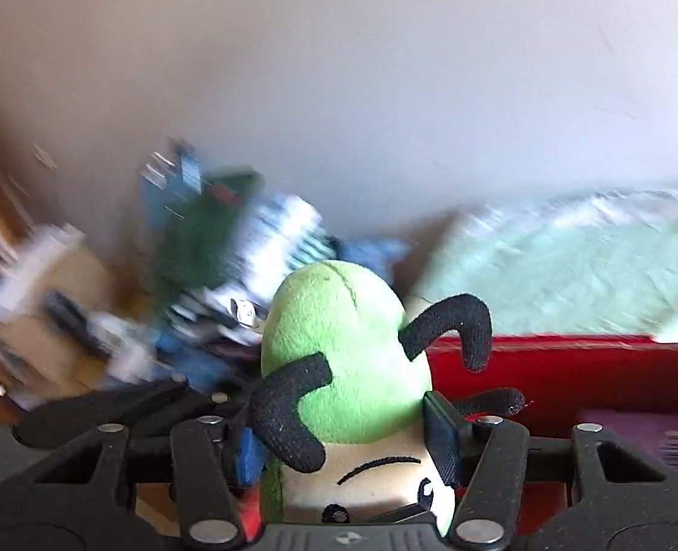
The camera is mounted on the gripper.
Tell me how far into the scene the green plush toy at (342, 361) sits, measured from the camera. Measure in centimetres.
Depth: 12.2 cm.
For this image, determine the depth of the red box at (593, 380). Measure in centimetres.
I'd say 25.9 cm.
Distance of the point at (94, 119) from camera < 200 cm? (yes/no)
yes
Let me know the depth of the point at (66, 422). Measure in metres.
Its depth is about 0.150 m.
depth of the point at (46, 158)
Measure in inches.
Looks like 54.4 in.
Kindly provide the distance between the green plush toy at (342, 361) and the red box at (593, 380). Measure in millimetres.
219 mm or so.
